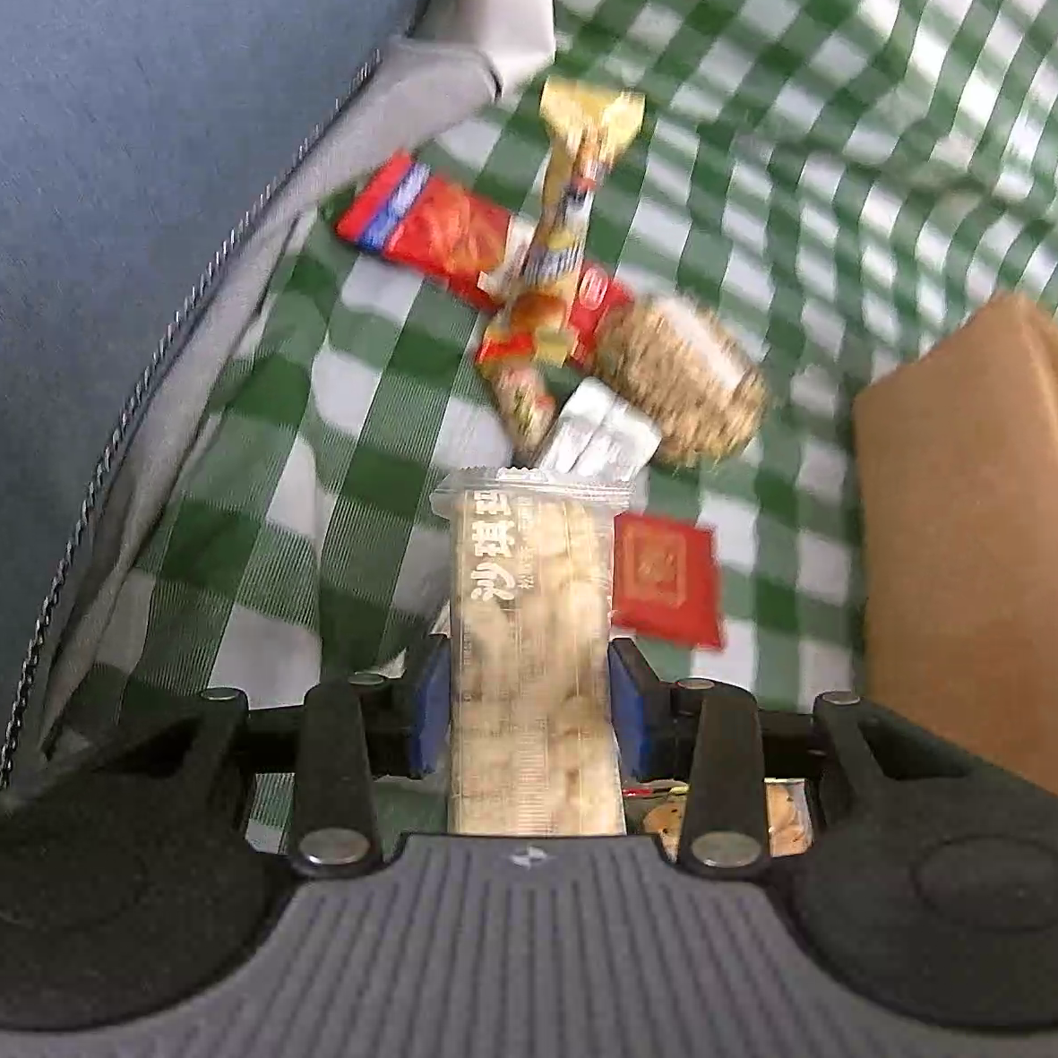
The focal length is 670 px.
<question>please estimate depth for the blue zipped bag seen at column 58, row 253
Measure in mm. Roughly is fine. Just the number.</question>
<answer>110</answer>
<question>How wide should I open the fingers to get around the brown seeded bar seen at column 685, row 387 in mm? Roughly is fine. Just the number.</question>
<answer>86</answer>
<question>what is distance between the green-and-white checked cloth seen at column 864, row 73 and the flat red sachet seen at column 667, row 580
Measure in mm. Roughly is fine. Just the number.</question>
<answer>400</answer>
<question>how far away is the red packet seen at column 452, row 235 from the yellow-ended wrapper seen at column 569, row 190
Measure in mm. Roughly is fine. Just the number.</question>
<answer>74</answer>
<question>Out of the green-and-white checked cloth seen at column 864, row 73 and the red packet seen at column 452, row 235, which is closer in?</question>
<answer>red packet</answer>
